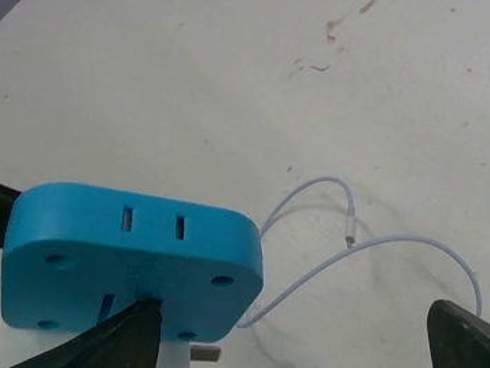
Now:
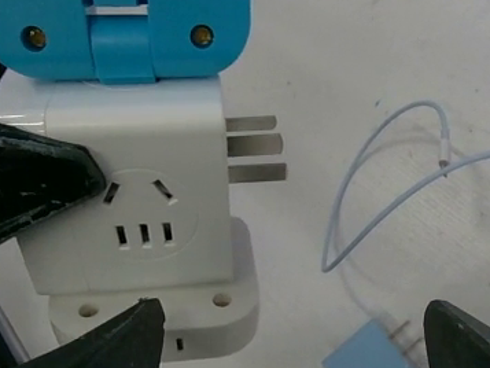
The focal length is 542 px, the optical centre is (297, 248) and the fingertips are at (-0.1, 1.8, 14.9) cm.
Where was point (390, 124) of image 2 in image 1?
[301, 191]
